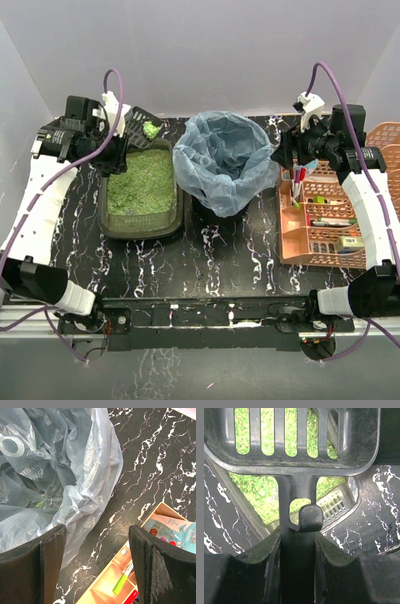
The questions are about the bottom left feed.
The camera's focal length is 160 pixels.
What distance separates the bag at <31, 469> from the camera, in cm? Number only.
31.3
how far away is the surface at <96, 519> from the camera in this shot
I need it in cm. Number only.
17.2
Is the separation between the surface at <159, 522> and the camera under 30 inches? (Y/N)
Y.
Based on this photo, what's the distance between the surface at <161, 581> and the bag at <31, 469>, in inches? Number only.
12.0
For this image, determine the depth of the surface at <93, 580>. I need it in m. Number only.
0.393
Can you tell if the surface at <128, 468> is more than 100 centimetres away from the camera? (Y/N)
N.
